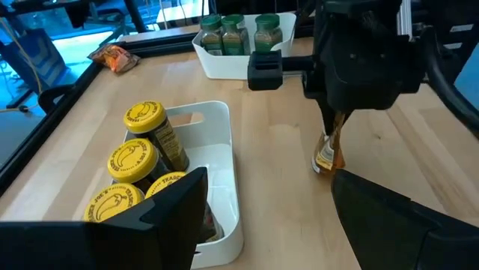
Approaching the yellow lid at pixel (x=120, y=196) to sweep it over to the green-lid jar at pixel (x=268, y=34): come at it from the right or left, in camera terms?

left

If pixels are streamed from the bottom row upward, does the yellow-lidded jar at pixel (x=145, y=118) arrive before the green-lid jar at pixel (x=268, y=34)?

yes

Pulled directly away from the camera, would the green-lid jar at pixel (x=268, y=34) lead the way ahead of the yellow lid?

yes

For which would a laser rangefinder at the camera measure a longer light flight time: the green-lid jar at pixel (x=268, y=34) or the yellow-lidded jar at pixel (x=145, y=118)?

the green-lid jar

If I want to set a napkin beside the green-lid jar at pixel (x=268, y=34) on the side facing the yellow-lidded jar at pixel (x=145, y=118), which side of the green-lid jar at pixel (x=268, y=34) is that in the image, left or right?

left

Which side of centre would the yellow lid appear on in a copy of this photo wrongly mirrored left-to-right once, right or left?

right

